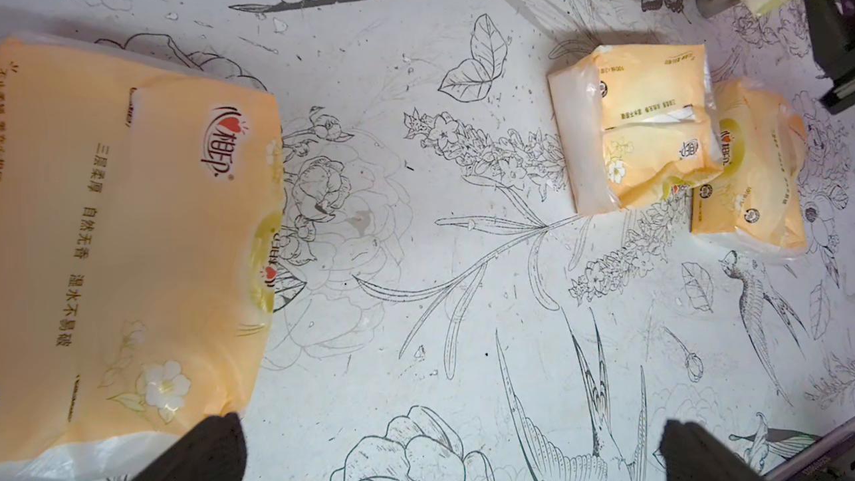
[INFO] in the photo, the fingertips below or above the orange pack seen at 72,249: below
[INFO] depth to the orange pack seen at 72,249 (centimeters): 14.8
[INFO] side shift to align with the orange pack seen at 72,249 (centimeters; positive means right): -12.6
